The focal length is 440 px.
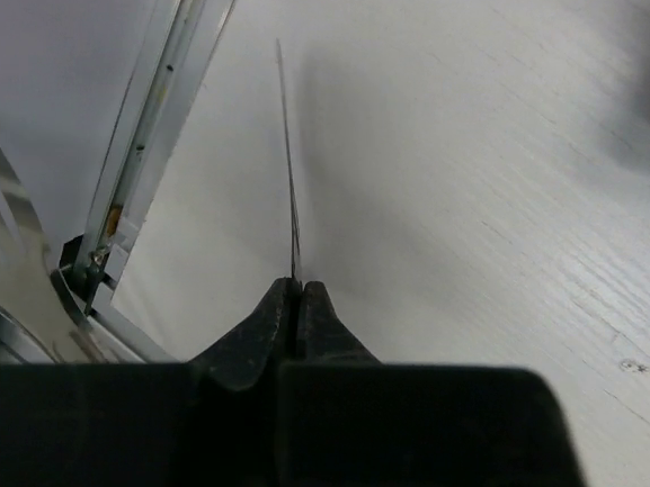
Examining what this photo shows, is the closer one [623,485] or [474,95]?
[474,95]

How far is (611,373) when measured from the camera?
132 millimetres

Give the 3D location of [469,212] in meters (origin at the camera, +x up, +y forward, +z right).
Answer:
(0.009, 0.127, 0.041)

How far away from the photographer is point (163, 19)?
0.611ft

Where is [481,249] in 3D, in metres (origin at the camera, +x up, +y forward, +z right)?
(-0.002, 0.131, 0.046)

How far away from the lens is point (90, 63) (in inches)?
6.97

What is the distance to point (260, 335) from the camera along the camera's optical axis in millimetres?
96

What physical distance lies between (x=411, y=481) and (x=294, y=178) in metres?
0.121

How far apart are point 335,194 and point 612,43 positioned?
8.0cm

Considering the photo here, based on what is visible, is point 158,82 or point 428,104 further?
point 158,82

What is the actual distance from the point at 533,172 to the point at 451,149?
22 millimetres

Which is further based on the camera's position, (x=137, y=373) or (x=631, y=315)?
(x=631, y=315)

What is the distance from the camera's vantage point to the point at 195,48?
0.630ft

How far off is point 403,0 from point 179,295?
0.139 meters

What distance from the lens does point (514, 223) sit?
0.408 ft

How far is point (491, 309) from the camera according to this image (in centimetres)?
13.7

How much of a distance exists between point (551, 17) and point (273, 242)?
104 millimetres

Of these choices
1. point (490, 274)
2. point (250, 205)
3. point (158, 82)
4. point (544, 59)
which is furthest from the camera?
point (158, 82)

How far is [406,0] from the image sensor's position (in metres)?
0.111

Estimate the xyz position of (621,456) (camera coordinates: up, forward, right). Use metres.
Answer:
(-0.068, 0.142, 0.095)

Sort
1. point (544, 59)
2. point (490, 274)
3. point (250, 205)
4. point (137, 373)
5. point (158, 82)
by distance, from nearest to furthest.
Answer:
point (137, 373)
point (544, 59)
point (490, 274)
point (250, 205)
point (158, 82)

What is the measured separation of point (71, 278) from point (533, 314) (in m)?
0.247

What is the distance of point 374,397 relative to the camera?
0.032 metres
